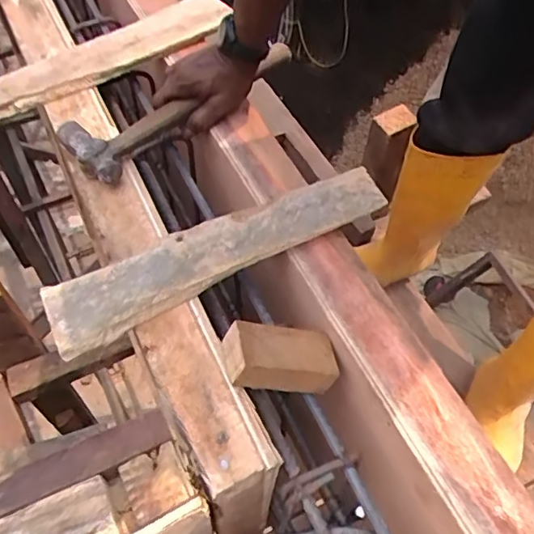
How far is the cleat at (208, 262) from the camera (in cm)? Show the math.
Edges: (51, 327), (378, 189)
Actual span across the view ≈ 36.2 cm
Span in the image = √((378 − 51)² + (327 − 189)²) = 355 px
Focal length ≈ 540 px
Depth = focal length × actual span / span in the image = 540 × 36.2 / 355 = 55.1 cm
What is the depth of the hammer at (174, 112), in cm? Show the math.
Edges: (60, 143), (292, 55)
Actual span across the view ≈ 29.8 cm
Span in the image = √((292 − 60)² + (143 − 55)²) = 248 px
Depth = focal length × actual span / span in the image = 540 × 29.8 / 248 = 64.9 cm
